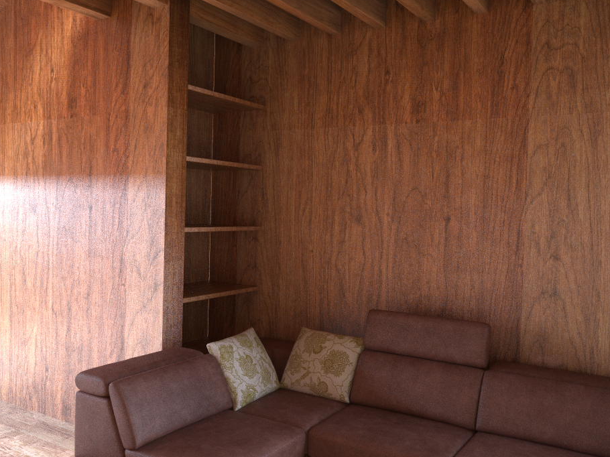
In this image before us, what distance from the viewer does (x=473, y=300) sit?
305cm

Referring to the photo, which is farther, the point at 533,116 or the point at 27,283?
the point at 27,283

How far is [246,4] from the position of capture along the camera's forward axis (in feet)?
10.2

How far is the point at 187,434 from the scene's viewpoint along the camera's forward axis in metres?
2.50

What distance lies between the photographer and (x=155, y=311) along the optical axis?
306cm

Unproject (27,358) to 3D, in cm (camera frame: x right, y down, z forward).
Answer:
(-171, 80, 365)

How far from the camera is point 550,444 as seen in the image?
2.51 m

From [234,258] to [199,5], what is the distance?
1.55 metres

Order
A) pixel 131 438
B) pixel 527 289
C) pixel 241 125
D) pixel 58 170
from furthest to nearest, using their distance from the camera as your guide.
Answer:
pixel 241 125 > pixel 58 170 > pixel 527 289 > pixel 131 438

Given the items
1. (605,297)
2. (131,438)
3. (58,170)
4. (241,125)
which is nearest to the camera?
(131,438)

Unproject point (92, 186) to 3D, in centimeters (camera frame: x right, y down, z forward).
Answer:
(-119, -23, 331)

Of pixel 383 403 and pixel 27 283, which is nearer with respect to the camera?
pixel 383 403

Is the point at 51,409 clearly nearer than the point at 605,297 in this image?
No

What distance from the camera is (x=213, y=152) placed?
394 centimetres

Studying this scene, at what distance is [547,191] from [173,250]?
1.88m

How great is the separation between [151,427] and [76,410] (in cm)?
37

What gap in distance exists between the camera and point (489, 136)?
2998mm

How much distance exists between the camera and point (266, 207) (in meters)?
3.72

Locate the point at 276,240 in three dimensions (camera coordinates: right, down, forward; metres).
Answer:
(-0.18, 0.07, 3.68)

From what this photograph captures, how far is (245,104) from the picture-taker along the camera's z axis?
3.56 m

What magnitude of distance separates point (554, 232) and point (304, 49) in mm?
1768

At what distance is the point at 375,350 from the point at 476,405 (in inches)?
23.2

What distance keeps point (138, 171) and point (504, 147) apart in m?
1.88
